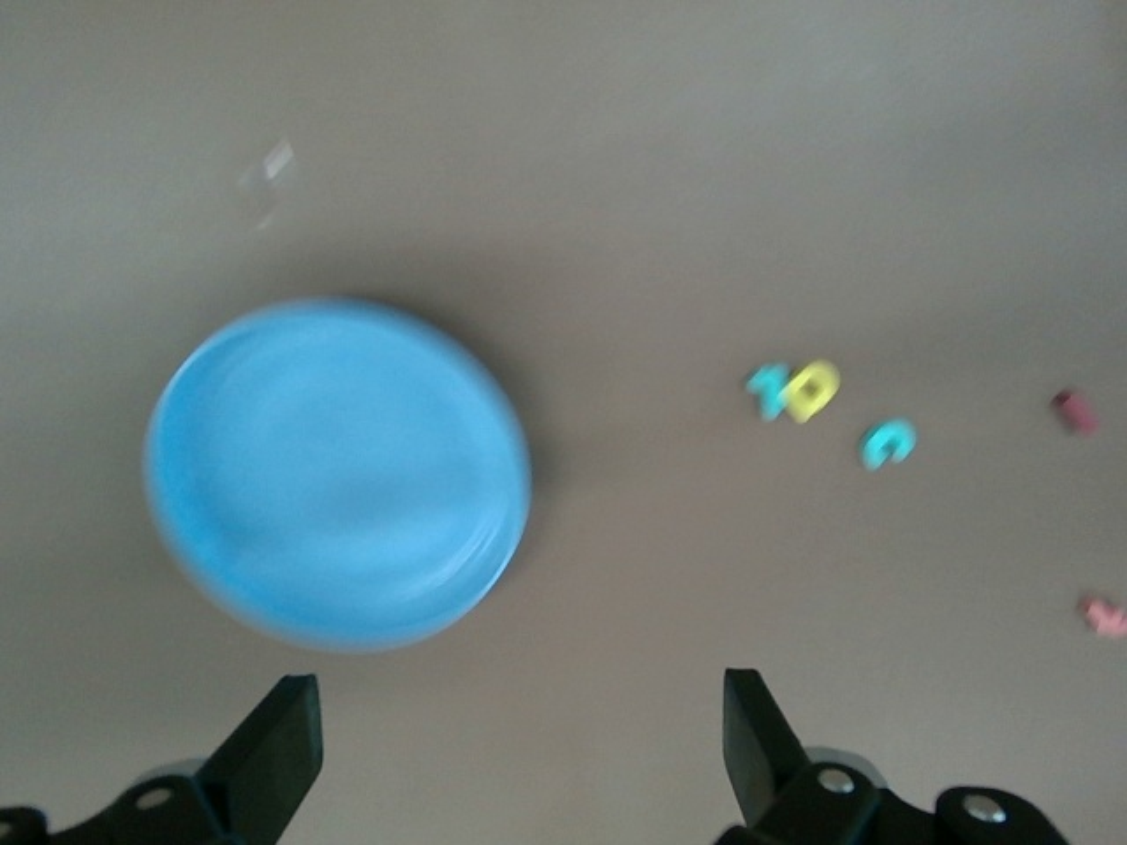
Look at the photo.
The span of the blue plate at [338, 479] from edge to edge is 20.1cm.
